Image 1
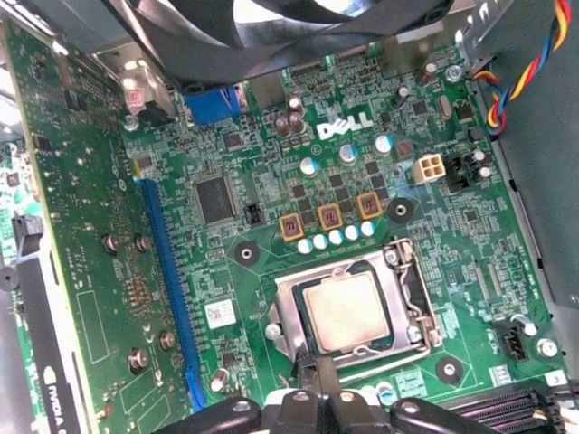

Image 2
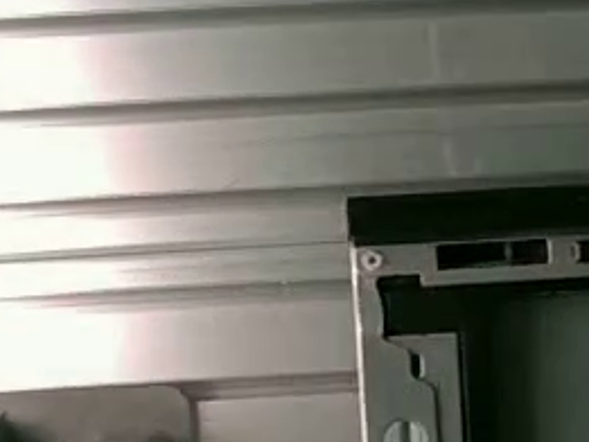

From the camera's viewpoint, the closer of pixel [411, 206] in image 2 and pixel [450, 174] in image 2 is pixel [411, 206] in image 2.
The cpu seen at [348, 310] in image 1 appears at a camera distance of 16.1 centimetres.
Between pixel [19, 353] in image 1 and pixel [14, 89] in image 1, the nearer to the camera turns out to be pixel [14, 89] in image 1.
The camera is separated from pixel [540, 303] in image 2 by 21.5 centimetres.
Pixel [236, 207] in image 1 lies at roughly 17.4 centimetres from the camera.
